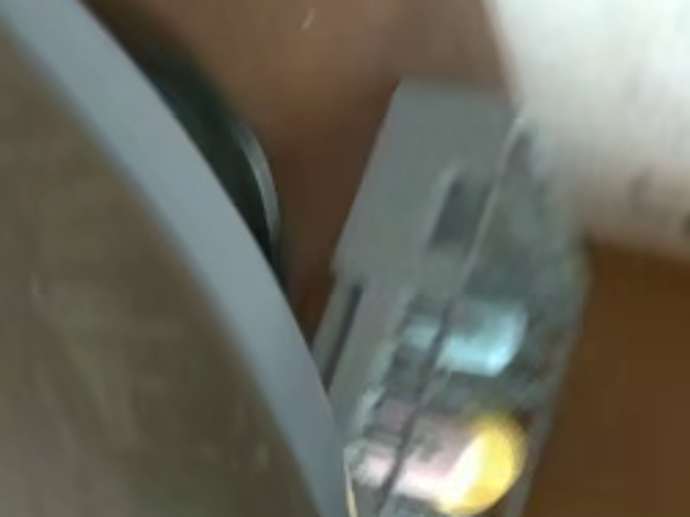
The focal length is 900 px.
**how about the point at (674, 402), is it farther than 70cm from the camera
Return a boolean.**
True

**How much is the distance from the point at (235, 28) to the point at (246, 67)?**
Approx. 2.5cm.

**I'm trying to tell which is farther from the camera, the point at (633, 196) or the point at (215, 4).**
The point at (633, 196).

**What distance is there between the point at (479, 369) and the point at (674, 402)?**
Approx. 48.7cm.

**Tell me the distance between the camera and the point at (246, 67).**
Approx. 50.8cm.

**Is the separation between the point at (641, 350) and the camera under 200cm? Return a boolean.**
True

